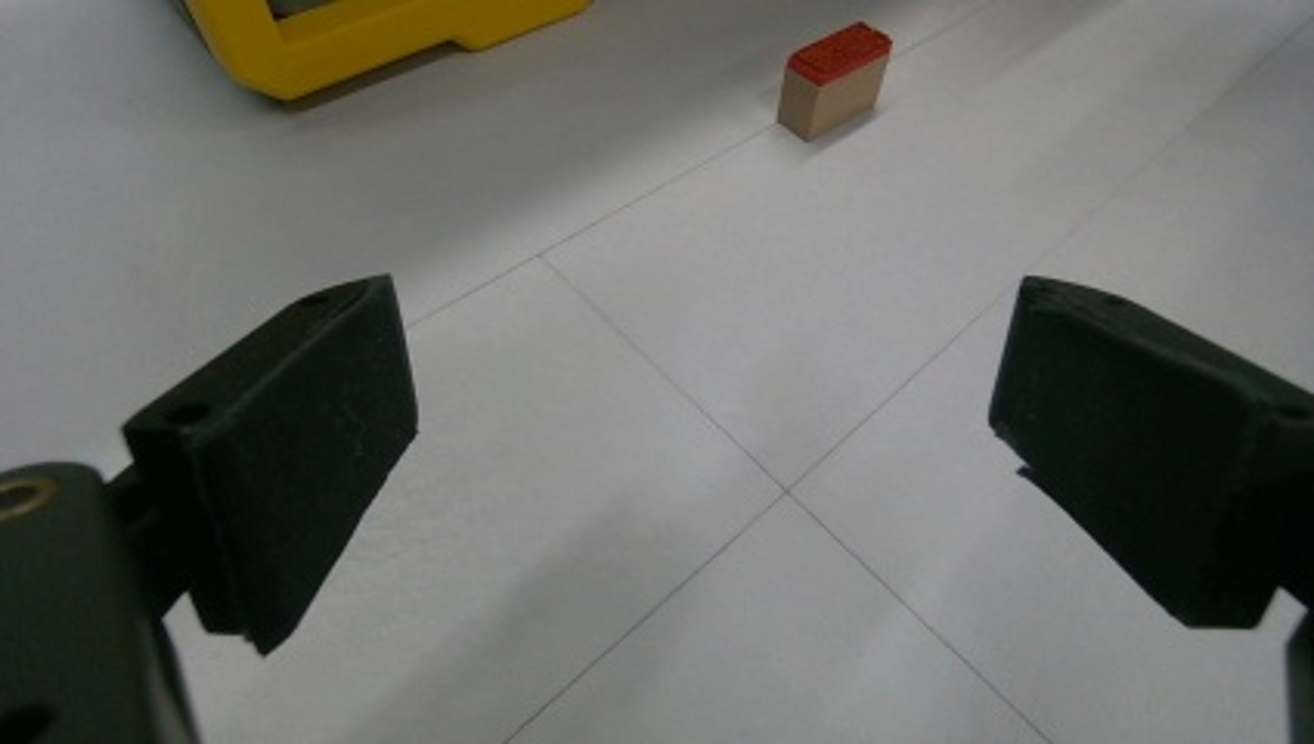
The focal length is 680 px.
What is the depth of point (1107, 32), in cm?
27.5
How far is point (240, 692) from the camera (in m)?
0.12
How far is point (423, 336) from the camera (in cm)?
16.8
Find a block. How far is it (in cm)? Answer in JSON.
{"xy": [838, 66], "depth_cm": 20.8}
